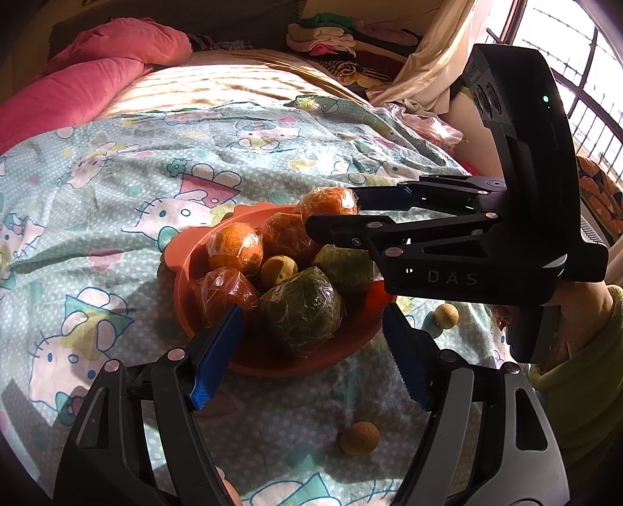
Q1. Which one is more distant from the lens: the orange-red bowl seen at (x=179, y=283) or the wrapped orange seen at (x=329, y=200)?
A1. wrapped orange

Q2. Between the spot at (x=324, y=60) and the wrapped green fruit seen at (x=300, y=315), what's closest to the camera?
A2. wrapped green fruit seen at (x=300, y=315)

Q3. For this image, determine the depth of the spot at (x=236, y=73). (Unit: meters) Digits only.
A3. 0.57

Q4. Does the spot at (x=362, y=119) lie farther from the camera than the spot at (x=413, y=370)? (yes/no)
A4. Yes.

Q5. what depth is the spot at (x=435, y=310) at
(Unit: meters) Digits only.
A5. 0.18

